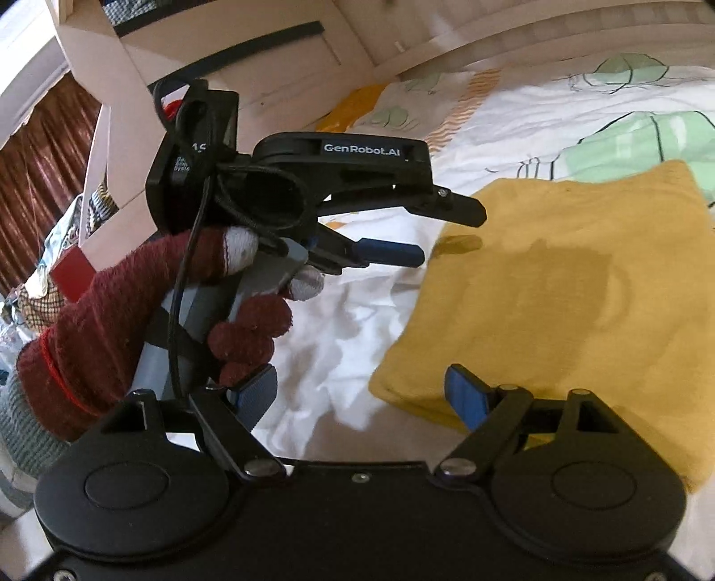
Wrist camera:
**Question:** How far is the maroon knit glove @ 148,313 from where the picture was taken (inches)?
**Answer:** Approx. 5.0 inches

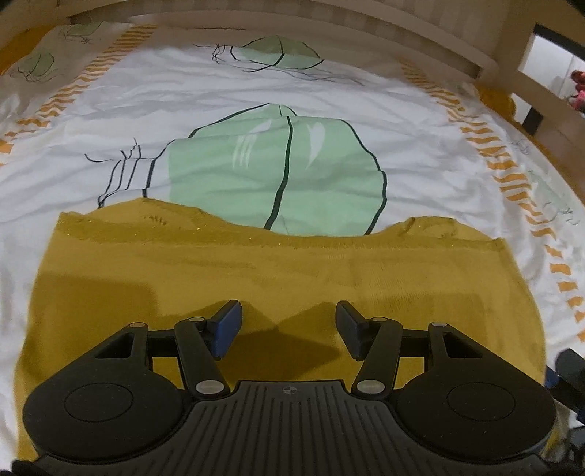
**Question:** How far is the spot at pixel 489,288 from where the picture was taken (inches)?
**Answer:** Approx. 7.3 inches

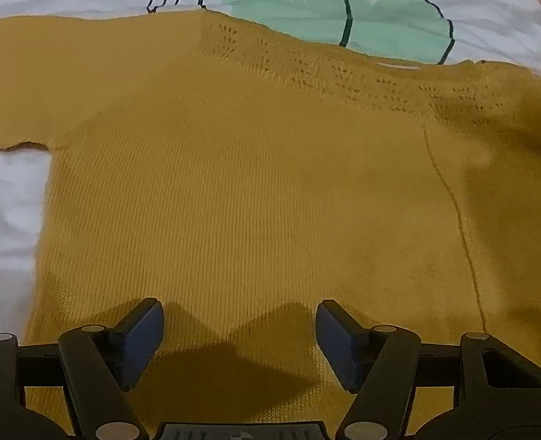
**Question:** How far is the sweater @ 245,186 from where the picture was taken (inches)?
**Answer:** Approx. 7.5 inches

